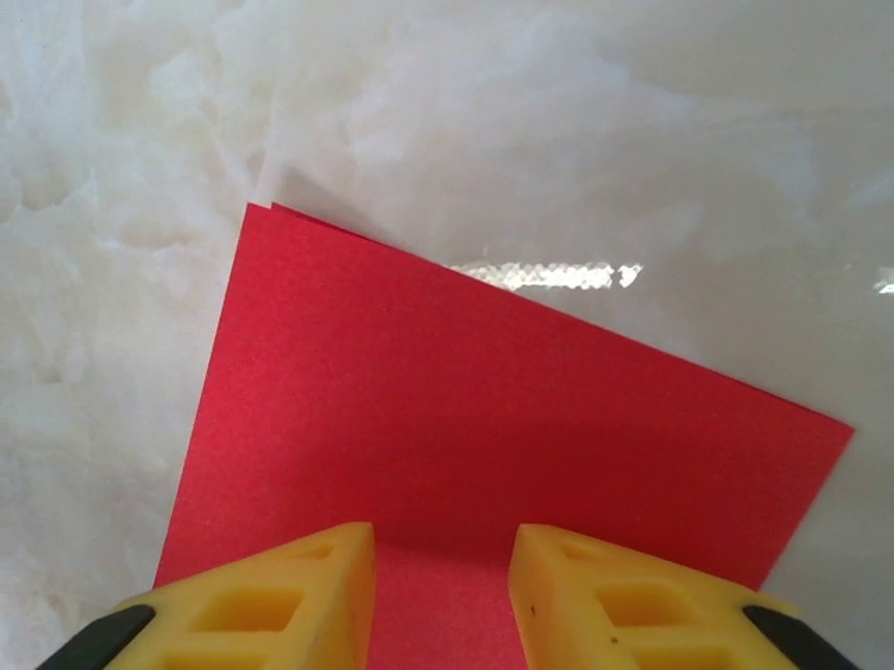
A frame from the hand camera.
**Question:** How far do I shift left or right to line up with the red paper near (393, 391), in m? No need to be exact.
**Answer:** left 0.01

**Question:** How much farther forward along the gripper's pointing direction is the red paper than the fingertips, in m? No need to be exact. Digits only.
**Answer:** 0.01

